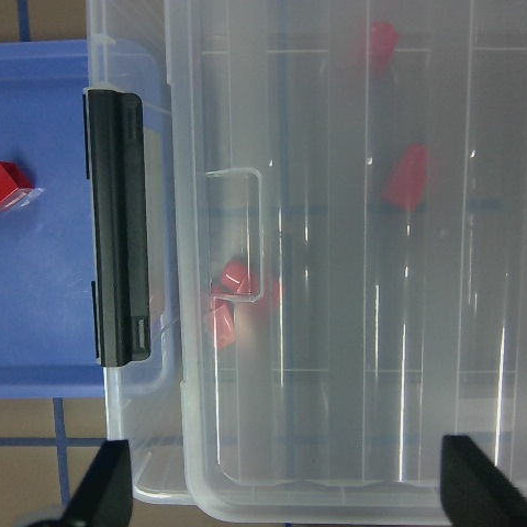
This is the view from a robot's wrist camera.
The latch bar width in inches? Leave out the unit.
1.2
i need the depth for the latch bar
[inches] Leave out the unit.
12.5
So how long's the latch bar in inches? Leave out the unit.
6.6
